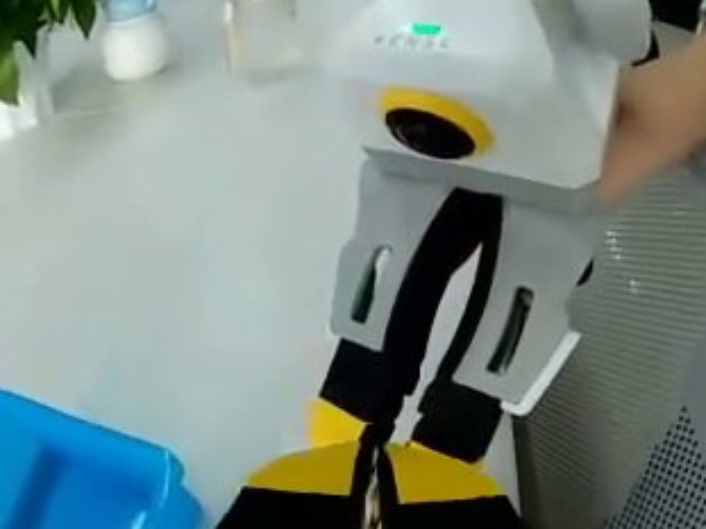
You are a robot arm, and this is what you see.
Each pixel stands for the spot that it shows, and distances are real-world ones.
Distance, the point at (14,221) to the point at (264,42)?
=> approx. 352 mm
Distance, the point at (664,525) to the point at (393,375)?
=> approx. 145 mm
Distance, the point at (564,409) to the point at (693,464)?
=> approx. 81 mm
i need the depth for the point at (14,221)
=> approx. 384 mm
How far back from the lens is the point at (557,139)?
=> approx. 98 mm
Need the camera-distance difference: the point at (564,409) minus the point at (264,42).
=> approx. -297 mm
